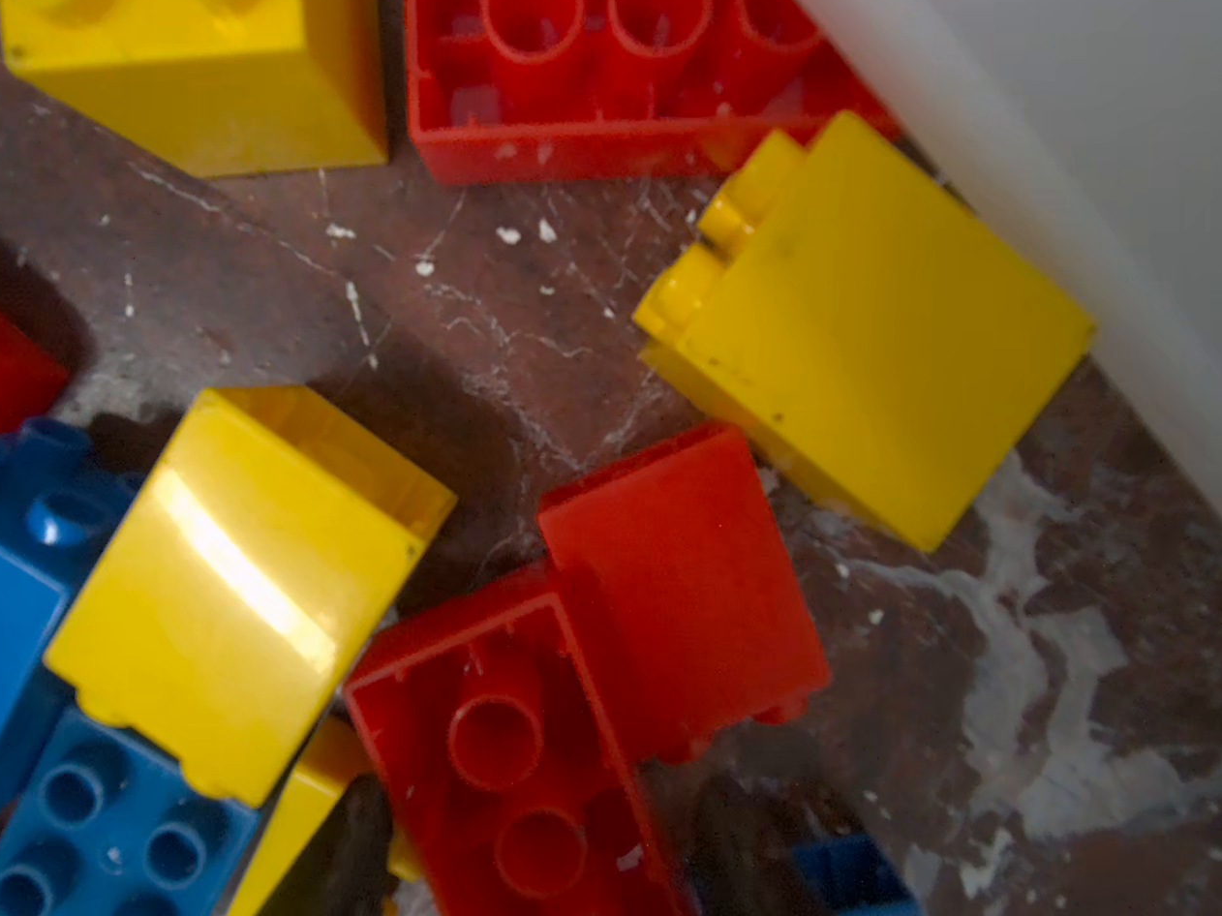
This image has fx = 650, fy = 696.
Question: Tell me how long the square red brick is, end to end. (in m) Format: JSON
Answer: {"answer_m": 0.039}

Question: I need the width of the square red brick. (in m) Format: JSON
Answer: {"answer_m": 0.027}

